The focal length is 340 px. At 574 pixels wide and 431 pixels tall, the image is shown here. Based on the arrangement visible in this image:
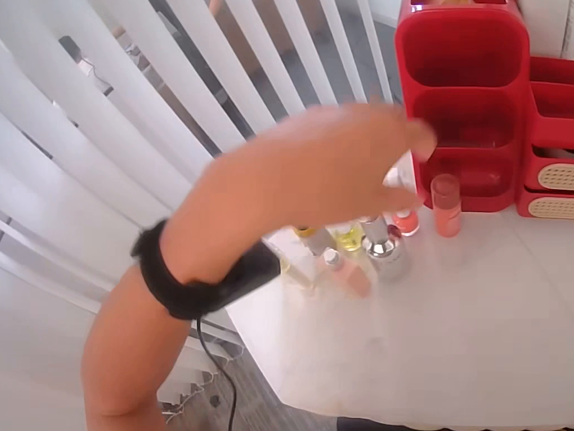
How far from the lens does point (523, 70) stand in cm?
24.1

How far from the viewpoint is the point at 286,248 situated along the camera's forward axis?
450 millimetres

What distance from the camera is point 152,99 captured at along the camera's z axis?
60.4cm

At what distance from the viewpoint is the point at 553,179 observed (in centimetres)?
26.2

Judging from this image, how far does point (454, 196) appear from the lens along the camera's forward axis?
0.326 metres

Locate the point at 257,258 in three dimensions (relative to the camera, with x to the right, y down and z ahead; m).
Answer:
(-0.021, 0.029, 0.237)

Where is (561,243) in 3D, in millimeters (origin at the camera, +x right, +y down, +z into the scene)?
(323, 25, 311)

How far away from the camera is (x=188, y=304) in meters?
0.202

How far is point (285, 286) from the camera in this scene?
0.453 meters

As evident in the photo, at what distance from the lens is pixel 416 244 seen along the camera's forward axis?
0.402 metres

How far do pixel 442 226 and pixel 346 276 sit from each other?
12.9 centimetres

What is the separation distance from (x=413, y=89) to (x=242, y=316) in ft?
1.175

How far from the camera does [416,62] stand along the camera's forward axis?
0.940 ft

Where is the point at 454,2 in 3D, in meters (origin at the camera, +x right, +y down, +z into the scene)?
(0.141, -0.213, 0.257)

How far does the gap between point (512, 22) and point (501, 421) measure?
1.390 feet
